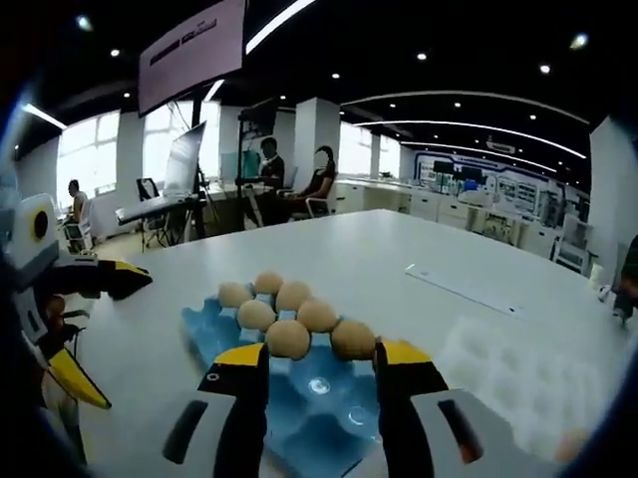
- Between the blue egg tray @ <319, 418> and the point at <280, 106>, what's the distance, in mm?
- approximately 5605 mm
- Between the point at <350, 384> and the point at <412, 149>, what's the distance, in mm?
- approximately 7238 mm
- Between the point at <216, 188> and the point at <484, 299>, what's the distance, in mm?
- approximately 2516 mm
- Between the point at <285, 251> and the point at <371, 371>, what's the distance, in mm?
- approximately 373 mm
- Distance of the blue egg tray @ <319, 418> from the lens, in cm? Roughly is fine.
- approximately 11 cm
